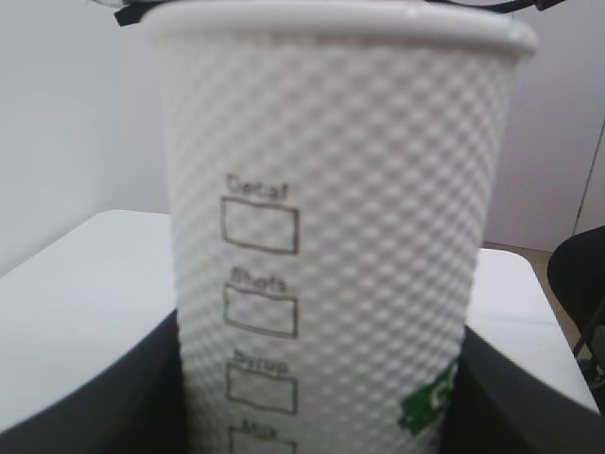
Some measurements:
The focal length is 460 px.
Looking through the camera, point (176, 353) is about 9.3cm away.
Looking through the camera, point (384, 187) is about 6.6cm away.
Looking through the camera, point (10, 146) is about 50.8cm away.
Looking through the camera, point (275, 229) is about 6.9cm away.
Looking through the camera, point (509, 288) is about 51.8cm away.
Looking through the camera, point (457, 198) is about 7.1cm away.
